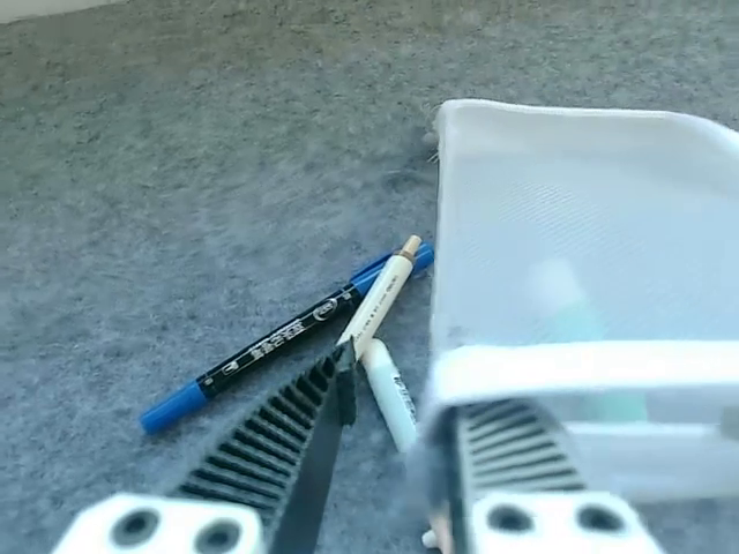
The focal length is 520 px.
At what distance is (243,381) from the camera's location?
0.23 meters

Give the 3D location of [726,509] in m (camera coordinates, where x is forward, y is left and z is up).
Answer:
(0.189, -0.131, -0.086)

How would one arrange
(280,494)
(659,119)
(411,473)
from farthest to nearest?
(659,119), (411,473), (280,494)

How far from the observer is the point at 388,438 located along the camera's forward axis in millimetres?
212

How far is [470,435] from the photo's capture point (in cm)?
9.7

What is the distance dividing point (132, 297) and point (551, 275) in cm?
19.8

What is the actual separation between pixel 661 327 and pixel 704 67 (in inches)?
8.49

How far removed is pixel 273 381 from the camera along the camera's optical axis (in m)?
0.23

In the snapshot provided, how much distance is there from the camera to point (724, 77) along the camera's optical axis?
1.045 ft

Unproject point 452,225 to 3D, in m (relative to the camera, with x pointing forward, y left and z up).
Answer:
(0.234, -0.039, 0.022)

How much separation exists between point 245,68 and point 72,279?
0.600ft

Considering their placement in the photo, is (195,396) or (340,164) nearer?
(195,396)

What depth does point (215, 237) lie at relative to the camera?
0.914 ft

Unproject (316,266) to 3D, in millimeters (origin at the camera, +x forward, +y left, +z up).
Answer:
(263, 25, 4)

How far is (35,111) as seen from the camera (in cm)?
35.5

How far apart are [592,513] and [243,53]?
1.205 ft

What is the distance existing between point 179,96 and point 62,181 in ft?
0.30

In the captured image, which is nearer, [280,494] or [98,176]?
[280,494]

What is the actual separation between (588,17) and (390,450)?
0.32m

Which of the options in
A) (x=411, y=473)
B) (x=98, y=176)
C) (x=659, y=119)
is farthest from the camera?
(x=98, y=176)

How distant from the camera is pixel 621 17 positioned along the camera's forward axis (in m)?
0.36

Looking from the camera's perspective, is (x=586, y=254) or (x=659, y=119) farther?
(x=659, y=119)

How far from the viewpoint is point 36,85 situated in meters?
0.37
